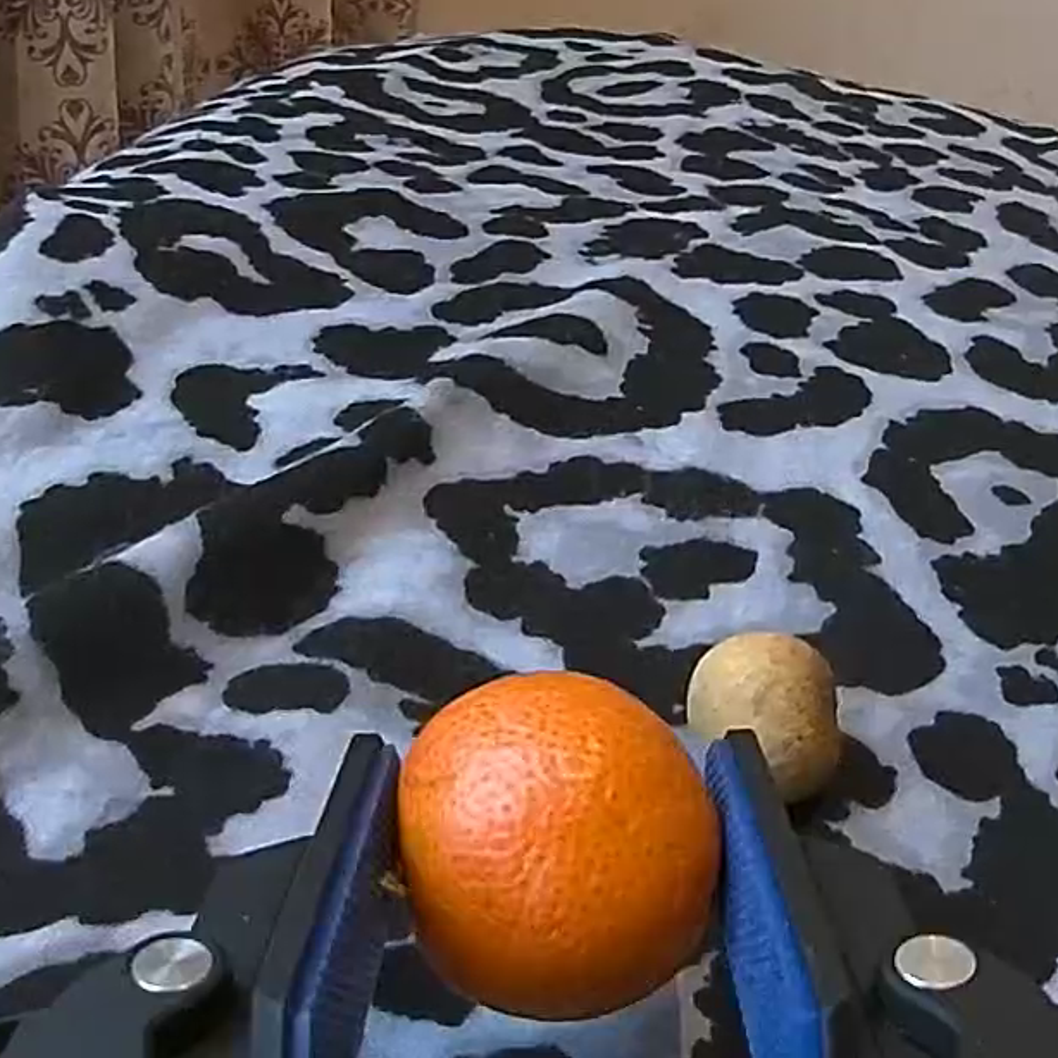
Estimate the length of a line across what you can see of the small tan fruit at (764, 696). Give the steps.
Real size: about 2.7 cm
Edge pixels: (708, 653), (840, 756)
Size in the image = sqrt((840 - 708)^2 + (756 - 653)^2) = 167 px
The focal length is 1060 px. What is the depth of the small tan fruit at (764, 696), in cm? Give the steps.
Depth = focal length * real size / size in the image = 1060 * 2.7 / 167 = 17.1 cm
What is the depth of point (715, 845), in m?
0.107
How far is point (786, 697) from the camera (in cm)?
16.1
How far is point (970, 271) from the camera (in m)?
0.326
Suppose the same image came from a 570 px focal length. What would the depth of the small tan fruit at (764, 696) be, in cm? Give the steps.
Depth = focal length * real size / size in the image = 570 * 2.7 / 167 = 9.2 cm
